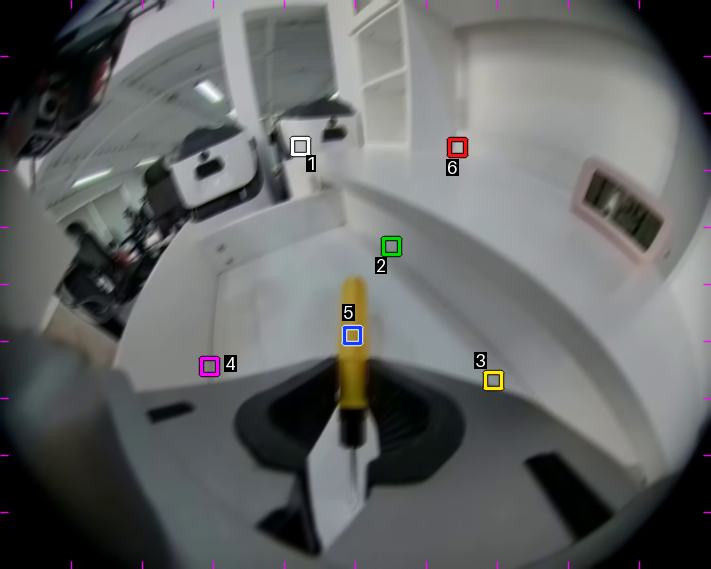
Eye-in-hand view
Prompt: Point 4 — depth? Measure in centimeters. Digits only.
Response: 15.2

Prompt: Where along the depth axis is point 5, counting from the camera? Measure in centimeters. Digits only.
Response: 11.5

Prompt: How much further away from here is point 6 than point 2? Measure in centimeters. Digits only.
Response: 23.7

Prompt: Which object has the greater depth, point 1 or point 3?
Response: point 1

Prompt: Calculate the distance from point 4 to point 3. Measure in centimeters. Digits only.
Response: 30.6

